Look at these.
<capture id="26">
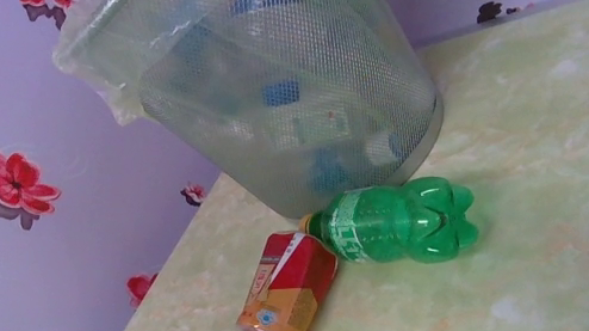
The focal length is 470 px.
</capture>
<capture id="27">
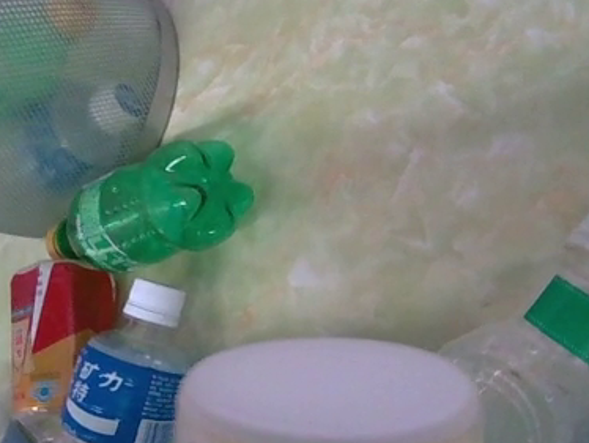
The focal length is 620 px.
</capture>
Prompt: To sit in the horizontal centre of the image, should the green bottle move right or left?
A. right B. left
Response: A

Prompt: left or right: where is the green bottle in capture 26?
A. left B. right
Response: B

